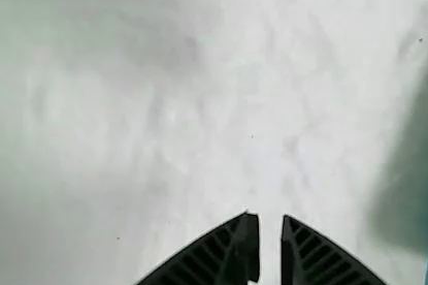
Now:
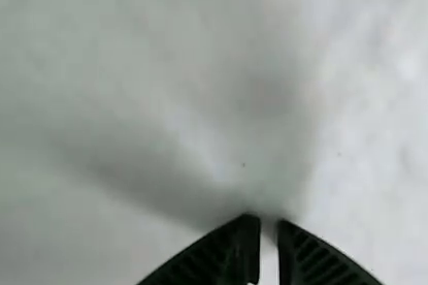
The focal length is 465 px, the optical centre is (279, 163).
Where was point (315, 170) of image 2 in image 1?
[162, 234]
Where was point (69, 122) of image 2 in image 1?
[21, 232]
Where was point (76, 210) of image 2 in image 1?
[38, 282]
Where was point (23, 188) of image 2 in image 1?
[7, 274]
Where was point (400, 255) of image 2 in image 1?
hidden
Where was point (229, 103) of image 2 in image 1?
[99, 205]
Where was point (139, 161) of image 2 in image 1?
[63, 247]
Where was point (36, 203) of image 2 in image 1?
[16, 282]
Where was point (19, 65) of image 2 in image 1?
out of view
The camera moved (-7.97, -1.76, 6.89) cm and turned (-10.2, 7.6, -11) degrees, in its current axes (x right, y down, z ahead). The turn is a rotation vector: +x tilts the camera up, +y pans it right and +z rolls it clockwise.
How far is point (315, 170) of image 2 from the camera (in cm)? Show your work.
Match in image 1: (162, 234)
Lens distortion: small
With the camera's turn undone = (162, 234) rotated by (10.2, -7.6, 11) degrees = (91, 122)
Disparity in x = 91 - 315 = -224 px
Pixels from centre = 91 - 279 = -188 px
Depth = (focal length × move right - pixels from centre × move ahead) / disparity = (465 × (-7.97) - (-188) × 6.89) / (-224) = (-3706.05 - (-1295.32)) / (-224) = -2410.73 / (-224) = 10.8 cm
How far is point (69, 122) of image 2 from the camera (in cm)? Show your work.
Match in image 1: (21, 232)
Lens distortion: small
With the camera's turn undone = (21, 232) rotated by (10.2, -7.6, 11) degrees = (-67, 90)
Disparity in x = -67 - 69 = -136 px
Pixels from centre = -67 - 279 = -346 px
Depth = (focal length × move right - pixels from centre × move ahead) / disparity = (465 × (-7.97) - (-346) × 6.89) / (-136) = (-3706.05 - (-2383.94)) / (-136) = -1322.11 / (-136) = 9.7 cm
